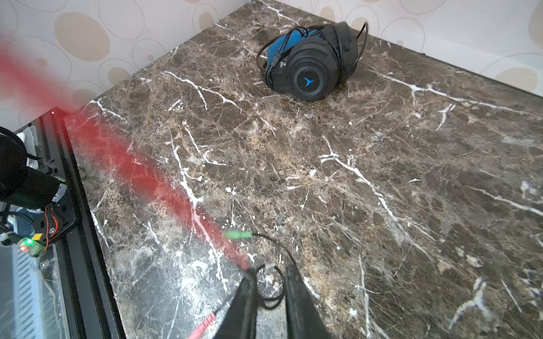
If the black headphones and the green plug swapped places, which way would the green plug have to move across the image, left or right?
right
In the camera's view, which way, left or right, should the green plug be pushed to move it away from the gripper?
left
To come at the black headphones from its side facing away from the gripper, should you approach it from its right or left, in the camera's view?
right
